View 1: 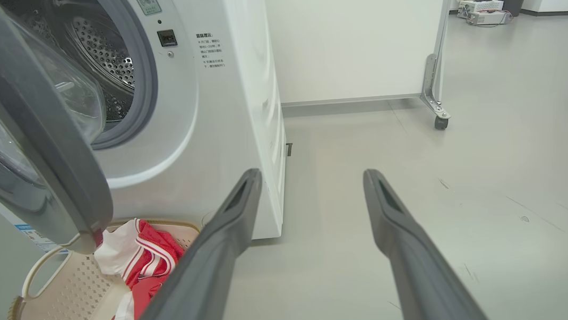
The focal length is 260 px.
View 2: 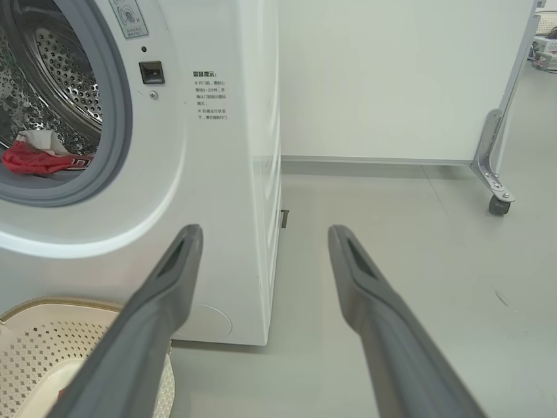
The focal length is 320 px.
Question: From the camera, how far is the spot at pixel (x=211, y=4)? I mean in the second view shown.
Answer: Maybe 0.265 m.

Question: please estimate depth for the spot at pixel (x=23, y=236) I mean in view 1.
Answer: Maybe 0.725 m.

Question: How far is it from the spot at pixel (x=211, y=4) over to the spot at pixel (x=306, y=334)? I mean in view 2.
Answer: I get 0.514 m.

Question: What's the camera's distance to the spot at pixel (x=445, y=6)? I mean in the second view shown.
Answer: It's about 0.763 m away.

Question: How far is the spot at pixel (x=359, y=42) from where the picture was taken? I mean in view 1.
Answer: The spot at pixel (x=359, y=42) sits about 0.905 m away.

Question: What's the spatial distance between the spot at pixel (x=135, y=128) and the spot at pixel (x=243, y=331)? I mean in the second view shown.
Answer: About 0.342 m.

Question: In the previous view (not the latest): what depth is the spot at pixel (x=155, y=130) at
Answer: That's 0.444 m.

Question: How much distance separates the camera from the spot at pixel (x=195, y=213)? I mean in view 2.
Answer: That's 0.370 m.

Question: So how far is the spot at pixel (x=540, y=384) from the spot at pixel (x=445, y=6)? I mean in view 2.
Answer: Roughly 0.776 m.

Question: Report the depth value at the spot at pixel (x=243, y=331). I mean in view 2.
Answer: It's about 0.501 m away.

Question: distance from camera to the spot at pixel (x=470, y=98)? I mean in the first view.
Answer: It's about 1.082 m away.

